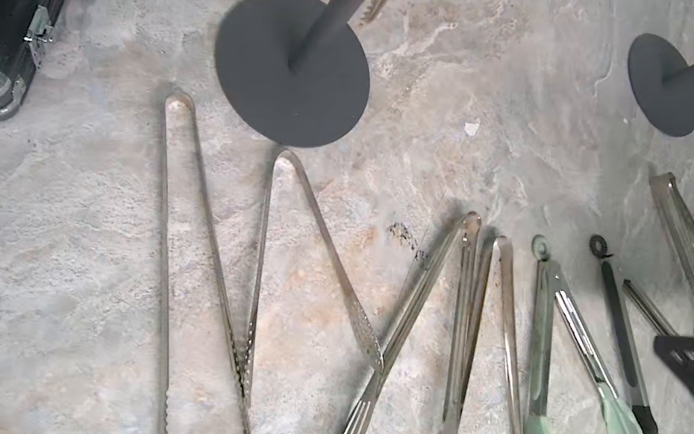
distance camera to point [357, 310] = 43.8 cm.
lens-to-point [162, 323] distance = 38.7 cm.
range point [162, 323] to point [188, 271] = 3.9 cm.
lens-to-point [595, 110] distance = 59.9 cm.
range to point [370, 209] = 46.2 cm.
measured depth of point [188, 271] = 40.0 cm.
